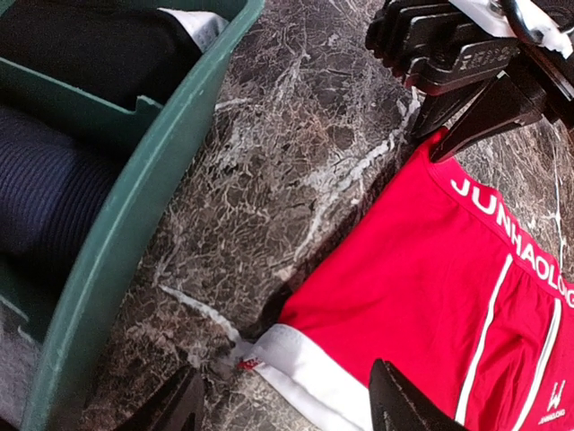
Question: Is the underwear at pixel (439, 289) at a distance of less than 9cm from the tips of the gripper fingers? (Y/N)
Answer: N

